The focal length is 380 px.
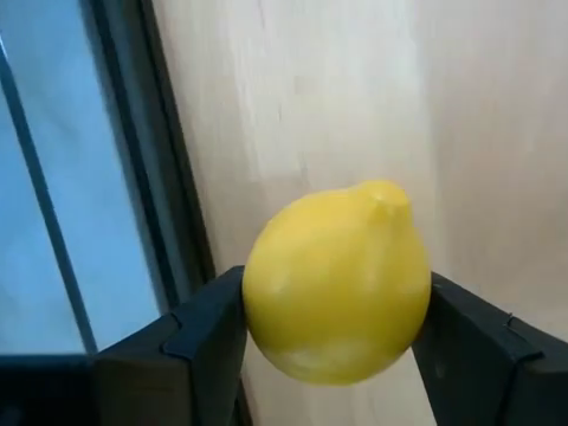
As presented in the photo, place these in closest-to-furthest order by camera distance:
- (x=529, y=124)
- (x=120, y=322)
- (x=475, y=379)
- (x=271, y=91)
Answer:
1. (x=475, y=379)
2. (x=529, y=124)
3. (x=271, y=91)
4. (x=120, y=322)

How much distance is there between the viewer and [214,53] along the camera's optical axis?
13.2cm

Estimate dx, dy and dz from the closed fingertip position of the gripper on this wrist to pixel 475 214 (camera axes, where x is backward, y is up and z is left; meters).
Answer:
(-0.002, 0.019, -0.043)

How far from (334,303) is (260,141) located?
7.1 centimetres

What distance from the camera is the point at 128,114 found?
0.464ft

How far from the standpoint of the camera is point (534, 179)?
10.4cm

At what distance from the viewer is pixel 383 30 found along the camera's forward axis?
0.111 metres

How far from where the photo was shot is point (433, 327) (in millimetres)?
81

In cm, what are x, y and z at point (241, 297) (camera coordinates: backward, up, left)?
(-8.5, -1.9, 0.9)

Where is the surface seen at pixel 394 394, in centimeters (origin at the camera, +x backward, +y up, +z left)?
(-13.0, -6.3, -3.8)

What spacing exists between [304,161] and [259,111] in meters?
0.023

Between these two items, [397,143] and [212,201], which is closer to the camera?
[397,143]

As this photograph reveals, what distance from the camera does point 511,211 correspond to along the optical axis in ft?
0.352

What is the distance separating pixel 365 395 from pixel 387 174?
79 mm

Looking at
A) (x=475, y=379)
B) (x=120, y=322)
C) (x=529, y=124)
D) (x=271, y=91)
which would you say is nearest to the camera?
(x=475, y=379)

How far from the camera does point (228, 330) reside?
2.97 inches

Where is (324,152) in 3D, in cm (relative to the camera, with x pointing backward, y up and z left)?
(-12.4, 2.0, -1.3)

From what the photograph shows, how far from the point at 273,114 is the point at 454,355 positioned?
9.0cm

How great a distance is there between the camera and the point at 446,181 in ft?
0.369

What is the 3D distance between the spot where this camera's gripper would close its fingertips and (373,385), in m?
0.050

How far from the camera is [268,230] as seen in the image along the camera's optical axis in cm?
9.0

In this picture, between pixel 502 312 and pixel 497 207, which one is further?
pixel 497 207

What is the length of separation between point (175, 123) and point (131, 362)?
0.114 metres

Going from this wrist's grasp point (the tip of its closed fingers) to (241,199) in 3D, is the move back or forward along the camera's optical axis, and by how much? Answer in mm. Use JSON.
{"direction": "forward", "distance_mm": 29}

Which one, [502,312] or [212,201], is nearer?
[502,312]

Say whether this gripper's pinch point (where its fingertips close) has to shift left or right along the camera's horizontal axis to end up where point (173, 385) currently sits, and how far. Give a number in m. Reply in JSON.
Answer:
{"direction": "left", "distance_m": 0.028}
